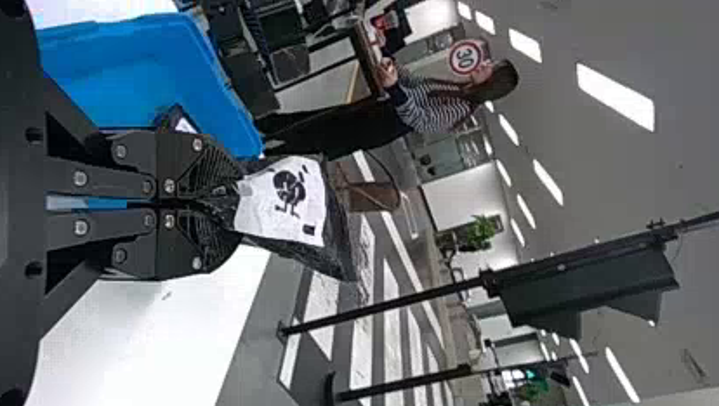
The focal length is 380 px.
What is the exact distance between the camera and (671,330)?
3657mm

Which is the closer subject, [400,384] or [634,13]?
[400,384]

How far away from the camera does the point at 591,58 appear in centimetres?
348.0

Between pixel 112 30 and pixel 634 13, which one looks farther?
pixel 634 13

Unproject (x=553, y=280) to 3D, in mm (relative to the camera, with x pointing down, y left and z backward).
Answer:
(361, -902, -1744)

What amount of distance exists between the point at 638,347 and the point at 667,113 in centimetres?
318.7

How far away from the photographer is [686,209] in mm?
2897

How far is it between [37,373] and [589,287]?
1904 millimetres

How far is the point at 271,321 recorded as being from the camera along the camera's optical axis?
6.737 feet

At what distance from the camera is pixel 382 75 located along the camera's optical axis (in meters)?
1.66

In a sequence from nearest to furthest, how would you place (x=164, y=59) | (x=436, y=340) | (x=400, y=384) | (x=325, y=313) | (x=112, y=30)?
(x=112, y=30)
(x=164, y=59)
(x=400, y=384)
(x=325, y=313)
(x=436, y=340)

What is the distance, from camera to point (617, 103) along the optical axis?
3.22m

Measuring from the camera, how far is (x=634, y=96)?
297.7 centimetres

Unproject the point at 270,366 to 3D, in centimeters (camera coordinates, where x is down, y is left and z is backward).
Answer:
(83.3, 45.4, -191.0)

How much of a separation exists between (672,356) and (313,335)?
3810 millimetres

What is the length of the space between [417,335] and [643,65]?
4.04 m

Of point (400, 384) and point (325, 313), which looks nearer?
point (400, 384)

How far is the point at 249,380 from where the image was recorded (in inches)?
67.95

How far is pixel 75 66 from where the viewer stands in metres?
0.43

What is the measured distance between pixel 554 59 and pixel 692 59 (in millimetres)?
1863

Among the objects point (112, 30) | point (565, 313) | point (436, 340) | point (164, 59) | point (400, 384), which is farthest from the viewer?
point (436, 340)

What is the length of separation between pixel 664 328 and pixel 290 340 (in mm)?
3871

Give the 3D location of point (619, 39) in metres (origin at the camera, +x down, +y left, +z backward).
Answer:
(-1.339, -2.114, -3.023)
